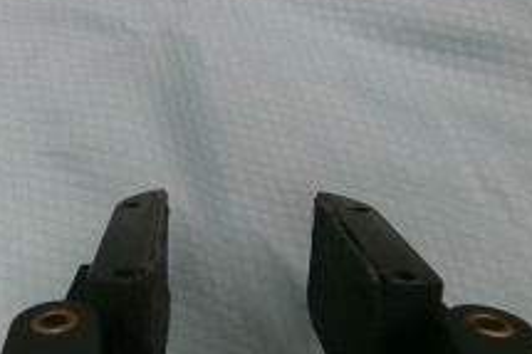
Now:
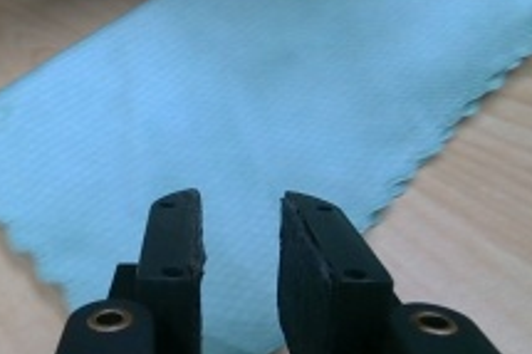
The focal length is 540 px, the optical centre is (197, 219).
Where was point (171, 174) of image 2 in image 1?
[21, 280]
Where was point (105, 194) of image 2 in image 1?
out of view
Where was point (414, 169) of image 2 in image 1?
hidden
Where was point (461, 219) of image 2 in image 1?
out of view
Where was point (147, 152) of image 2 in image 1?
out of view
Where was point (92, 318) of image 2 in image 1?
on the gripper
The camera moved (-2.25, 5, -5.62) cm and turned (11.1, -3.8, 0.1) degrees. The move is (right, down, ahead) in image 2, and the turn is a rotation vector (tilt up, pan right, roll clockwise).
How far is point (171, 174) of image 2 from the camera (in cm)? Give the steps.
Match in image 1: (21, 280)
Lens distortion: small
With the camera's turn undone = (21, 280) rotated by (-11.1, 3.8, -0.1) degrees = (54, 388)
Shift in y = 388 - 174 = 214 px
Pixels from centre = 388 - 219 = 169 px
Depth = (focal length × move down - pixels from centre × move ahead) / shift = (540 × 5 - 169 × (-5.62)) / 214 = (2700 - (-949.78)) / 214 = 3649.78 / 214 = 17.1 cm
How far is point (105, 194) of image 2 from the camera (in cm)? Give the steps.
Match in image 1: out of view, so can't triangulate
Estimated depth ≈ 16.8 cm
